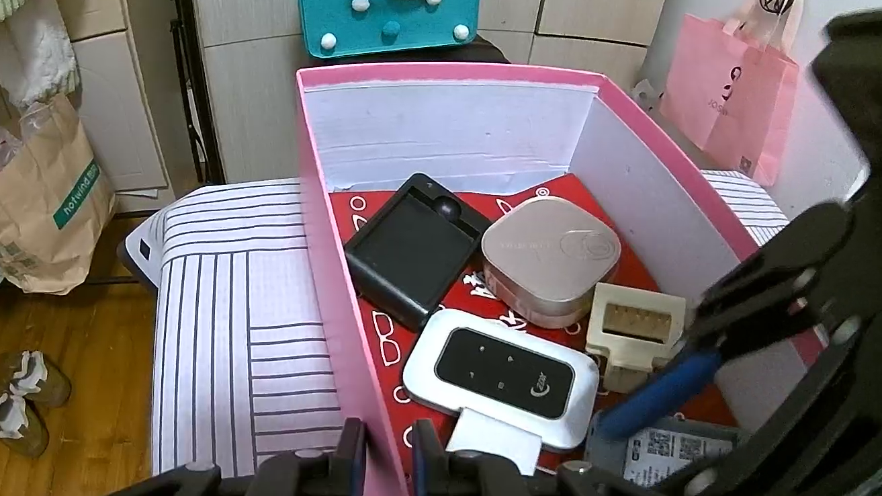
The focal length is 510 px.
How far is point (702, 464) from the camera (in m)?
0.121
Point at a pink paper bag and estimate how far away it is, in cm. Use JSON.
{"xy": [727, 95], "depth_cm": 74.2}
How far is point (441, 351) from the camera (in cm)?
25.9
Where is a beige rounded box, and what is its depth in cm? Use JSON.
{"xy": [553, 263], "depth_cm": 27.3}
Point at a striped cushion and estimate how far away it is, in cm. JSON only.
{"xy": [237, 317], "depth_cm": 28.2}
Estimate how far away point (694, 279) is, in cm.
24.8
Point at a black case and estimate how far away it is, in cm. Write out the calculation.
Pixel: (412, 250)
Edges: (377, 211), (452, 286)
Size in pixels = sqrt((452 - 377)^2 + (286 - 211)^2) = 106 px
Actual size ≈ 6.3 cm
Depth = focal length * actual size / size in pixels = 510 * 6.3 / 106 = 30.3 cm
